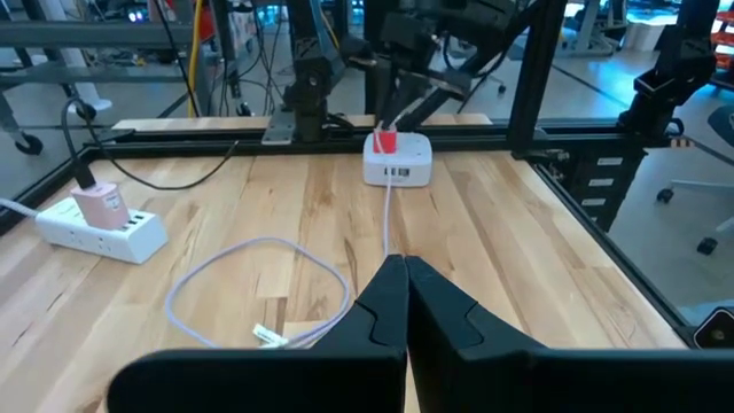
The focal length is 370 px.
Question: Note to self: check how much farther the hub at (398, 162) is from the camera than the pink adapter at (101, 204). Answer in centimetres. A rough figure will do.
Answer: 15 cm

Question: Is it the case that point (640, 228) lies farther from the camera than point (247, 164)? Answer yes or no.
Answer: Yes

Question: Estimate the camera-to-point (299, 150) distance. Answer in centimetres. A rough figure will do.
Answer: 63 cm

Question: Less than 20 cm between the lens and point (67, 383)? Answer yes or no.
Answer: No

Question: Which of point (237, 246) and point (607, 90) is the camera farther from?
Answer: Point (607, 90)

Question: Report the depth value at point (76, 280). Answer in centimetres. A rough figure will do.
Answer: 39 cm

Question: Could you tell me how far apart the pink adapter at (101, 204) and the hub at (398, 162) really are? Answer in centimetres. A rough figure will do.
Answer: 36 cm

